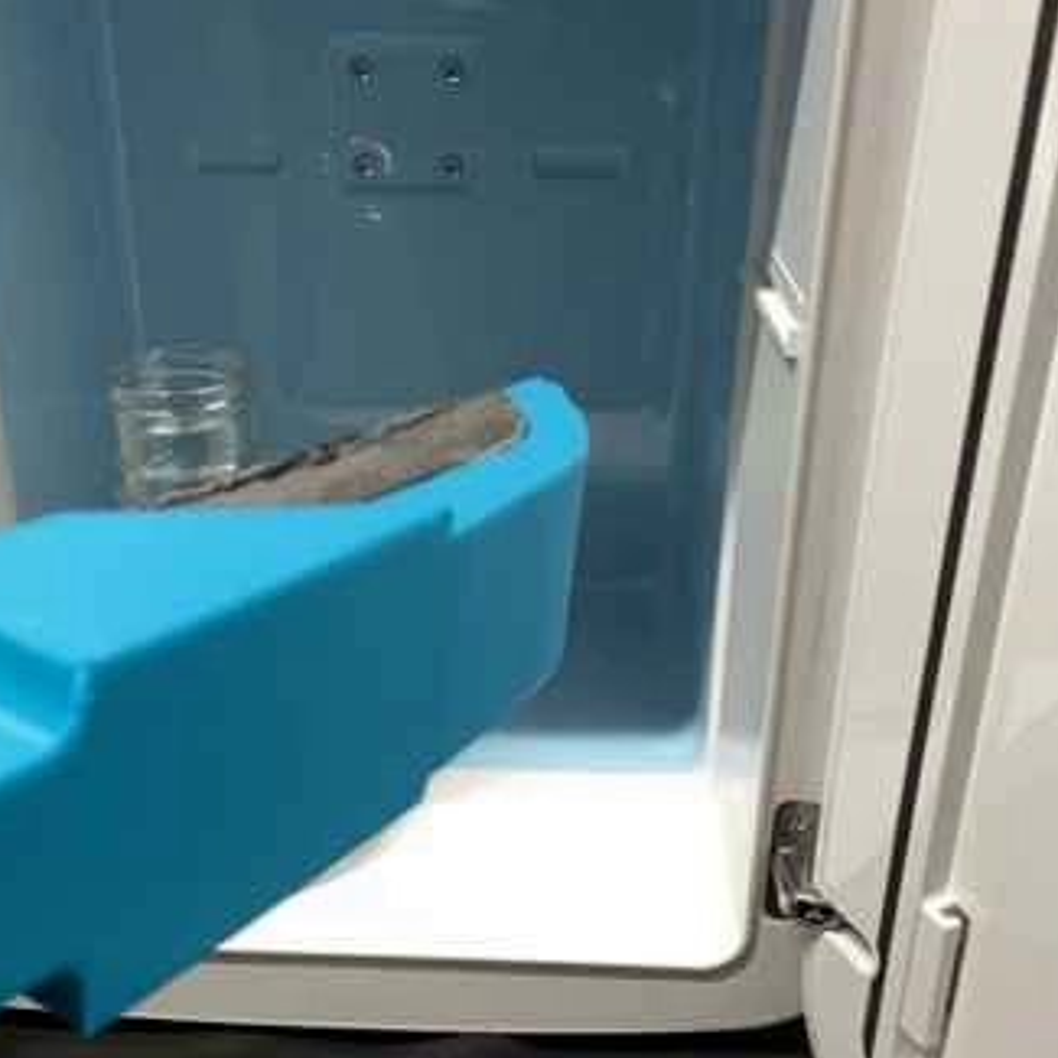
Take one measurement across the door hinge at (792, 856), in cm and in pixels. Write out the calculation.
Physical size ≈ 2.9 cm
Edge pixels: (781, 806), (808, 926)
Size in the image = sqrt((808 - 781)^2 + (926 - 806)^2) = 123 px
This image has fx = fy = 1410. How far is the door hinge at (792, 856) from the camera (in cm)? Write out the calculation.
Depth = focal length * physical size / size in the image = 1410 * 2.9 / 123 = 33.2 cm
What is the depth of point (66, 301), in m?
0.442
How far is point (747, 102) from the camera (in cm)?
46.0
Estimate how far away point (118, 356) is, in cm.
48.8
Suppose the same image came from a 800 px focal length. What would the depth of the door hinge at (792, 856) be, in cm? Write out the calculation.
Depth = focal length * physical size / size in the image = 800 * 2.9 / 123 = 18.9 cm
